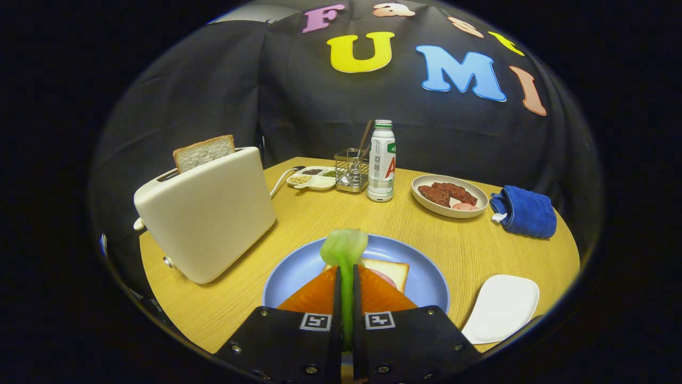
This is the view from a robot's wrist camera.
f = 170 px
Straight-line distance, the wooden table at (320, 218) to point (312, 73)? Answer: 75.8 cm.
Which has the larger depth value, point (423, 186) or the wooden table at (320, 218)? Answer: Point (423, 186).
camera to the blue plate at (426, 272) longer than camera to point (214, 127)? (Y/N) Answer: N.
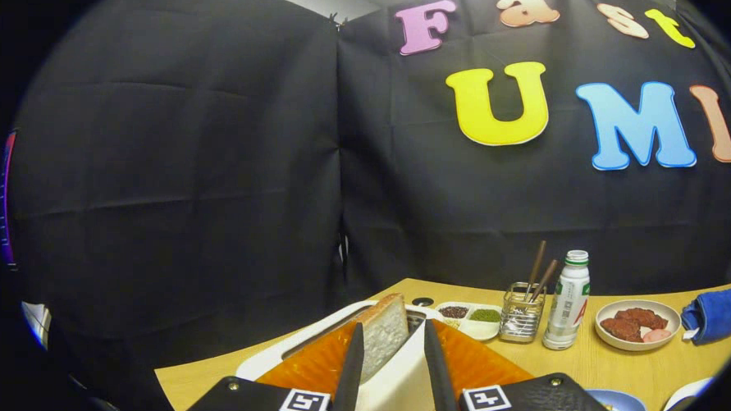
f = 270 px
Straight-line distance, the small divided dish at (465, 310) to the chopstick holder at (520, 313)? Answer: 14.3 cm.
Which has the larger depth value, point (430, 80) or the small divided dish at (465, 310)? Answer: Point (430, 80).
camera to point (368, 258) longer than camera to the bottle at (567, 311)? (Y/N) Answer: Y.
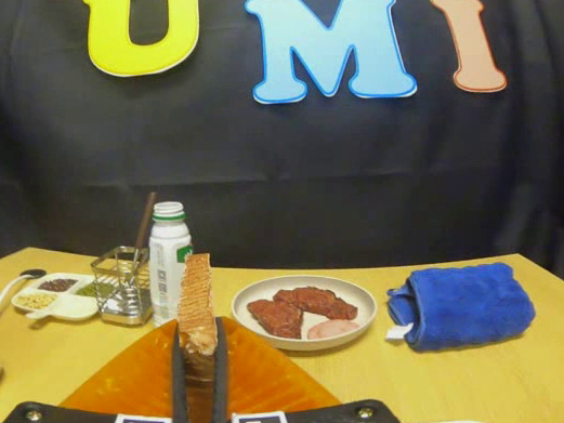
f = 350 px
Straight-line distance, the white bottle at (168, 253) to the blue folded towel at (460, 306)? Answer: 37.1 cm.
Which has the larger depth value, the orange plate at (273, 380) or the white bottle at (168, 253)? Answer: The white bottle.
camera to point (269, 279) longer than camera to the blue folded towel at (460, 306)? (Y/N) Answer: Y.
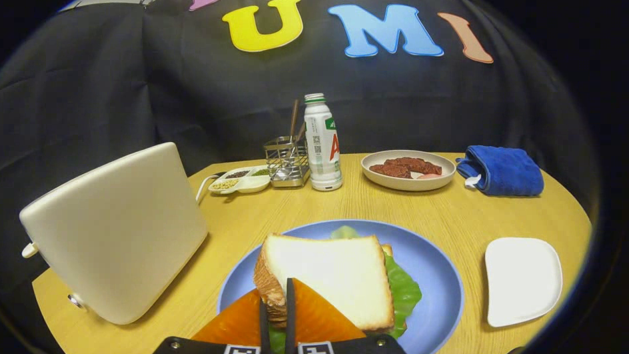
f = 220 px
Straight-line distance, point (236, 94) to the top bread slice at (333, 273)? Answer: 77.1 cm.
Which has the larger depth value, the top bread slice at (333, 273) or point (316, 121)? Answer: Point (316, 121).
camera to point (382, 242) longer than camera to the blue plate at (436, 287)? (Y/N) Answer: Y.
